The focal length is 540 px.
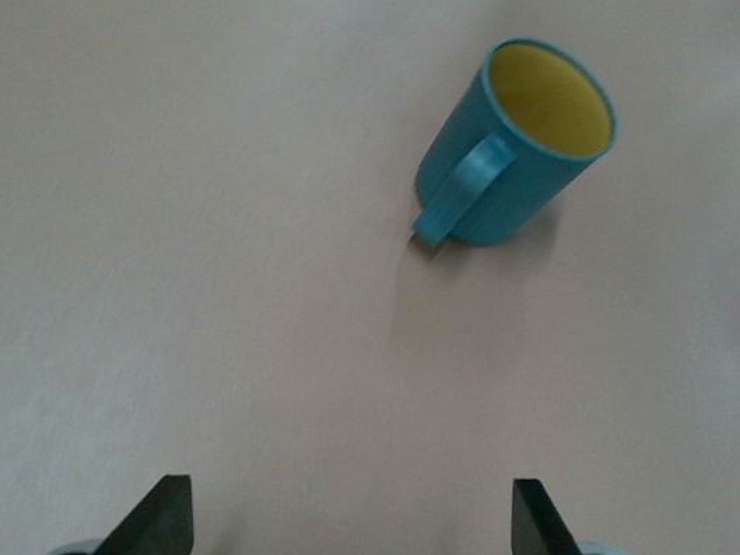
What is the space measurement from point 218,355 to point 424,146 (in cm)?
18.9

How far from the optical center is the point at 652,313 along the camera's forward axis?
13.83 inches

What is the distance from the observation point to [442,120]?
0.37 metres

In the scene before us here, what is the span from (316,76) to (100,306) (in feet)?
0.64

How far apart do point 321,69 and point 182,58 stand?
0.277 ft

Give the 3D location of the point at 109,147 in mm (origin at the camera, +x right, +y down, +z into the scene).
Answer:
(-133, -67, 281)

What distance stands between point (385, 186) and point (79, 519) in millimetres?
224

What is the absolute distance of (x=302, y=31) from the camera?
36.2 centimetres

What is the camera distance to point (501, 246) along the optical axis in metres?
0.34

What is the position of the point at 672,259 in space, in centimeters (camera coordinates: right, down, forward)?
(21.8, -1.3, 38.1)

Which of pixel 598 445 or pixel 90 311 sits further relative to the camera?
pixel 598 445

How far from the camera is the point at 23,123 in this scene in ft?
0.89

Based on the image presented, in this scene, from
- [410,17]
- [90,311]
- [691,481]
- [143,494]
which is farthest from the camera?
[410,17]

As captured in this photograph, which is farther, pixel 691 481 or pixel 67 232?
pixel 691 481

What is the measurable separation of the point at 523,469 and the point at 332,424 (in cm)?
10.4

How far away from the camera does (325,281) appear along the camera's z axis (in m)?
0.29

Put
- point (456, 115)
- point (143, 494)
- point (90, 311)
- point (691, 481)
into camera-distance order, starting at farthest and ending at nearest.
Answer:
point (691, 481) → point (456, 115) → point (90, 311) → point (143, 494)

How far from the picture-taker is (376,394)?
0.27 metres

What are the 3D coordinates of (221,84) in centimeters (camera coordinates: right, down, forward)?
(-8.7, -11.3, 32.1)

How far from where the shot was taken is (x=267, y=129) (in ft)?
1.04

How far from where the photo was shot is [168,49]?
0.32 m

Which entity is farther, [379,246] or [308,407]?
[379,246]

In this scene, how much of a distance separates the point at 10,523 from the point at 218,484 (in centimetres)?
7.4
